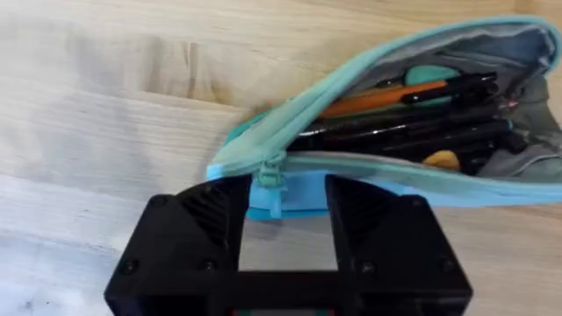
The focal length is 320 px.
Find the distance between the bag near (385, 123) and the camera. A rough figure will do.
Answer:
22 cm
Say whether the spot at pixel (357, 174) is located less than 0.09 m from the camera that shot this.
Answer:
nope
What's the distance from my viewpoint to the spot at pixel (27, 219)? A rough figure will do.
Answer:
28 cm
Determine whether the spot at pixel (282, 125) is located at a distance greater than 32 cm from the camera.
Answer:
nope
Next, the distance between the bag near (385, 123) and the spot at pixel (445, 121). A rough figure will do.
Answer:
4 cm
